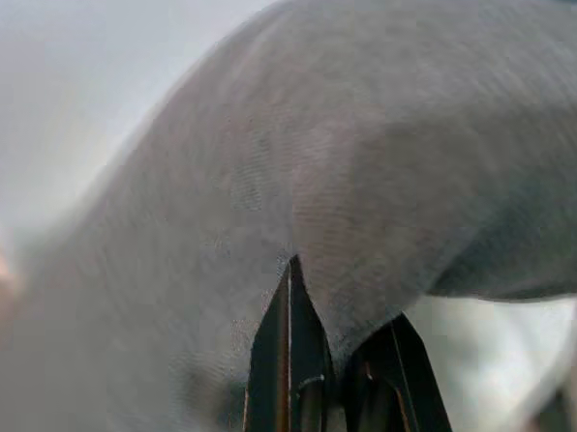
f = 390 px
nearer item, the spot at x=243, y=230 vs the spot at x=287, y=308: the spot at x=287, y=308
the spot at x=552, y=220 depth estimate: 6.9cm
lens-to-spot at x=382, y=147 distance: 6.8cm
